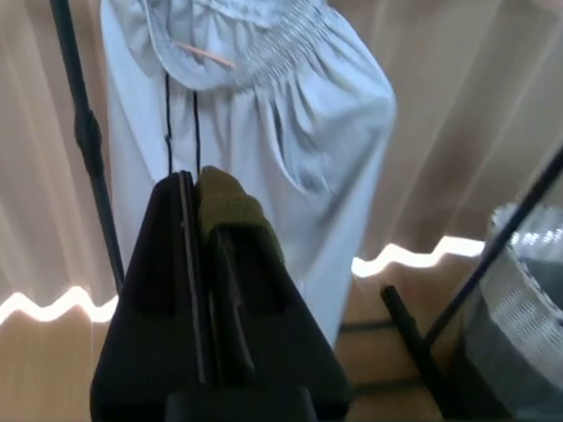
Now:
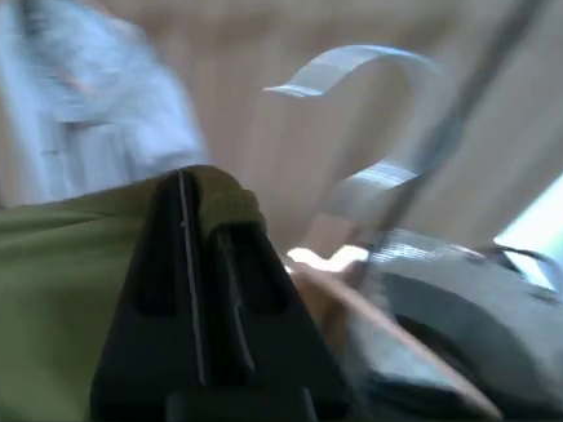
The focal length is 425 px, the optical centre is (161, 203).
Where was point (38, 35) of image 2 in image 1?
[160, 6]
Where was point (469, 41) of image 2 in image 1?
out of view
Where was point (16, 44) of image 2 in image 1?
[136, 18]
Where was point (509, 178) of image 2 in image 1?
out of view
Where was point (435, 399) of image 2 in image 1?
out of view
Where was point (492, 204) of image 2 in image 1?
out of view
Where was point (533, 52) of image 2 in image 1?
out of view
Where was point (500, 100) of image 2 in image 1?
out of view
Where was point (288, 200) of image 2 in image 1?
[385, 188]
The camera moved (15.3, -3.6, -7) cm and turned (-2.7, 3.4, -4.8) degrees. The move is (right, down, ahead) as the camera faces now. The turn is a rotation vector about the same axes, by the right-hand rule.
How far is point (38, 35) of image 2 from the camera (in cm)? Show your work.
In image 1: (160, 6)
Lens distortion: small
With the camera's turn undone = (160, 6) rotated by (2.7, -3.4, 4.8) degrees = (152, -19)
Shift in x = 152 − 38 = 114 px
Pixels from centre = 152 − 161 = -9 px
Depth = (focal length × move right − pixels from centre × move ahead) / shift = (425 × 15.3 − (-9) × (-7)) / 114 = (6502.5 − 63) / 114 = 6439.5 / 114 = 56.5 cm
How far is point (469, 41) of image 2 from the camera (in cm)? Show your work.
In image 1: out of view, so can't triangulate
Depth ≈ 82.5 cm
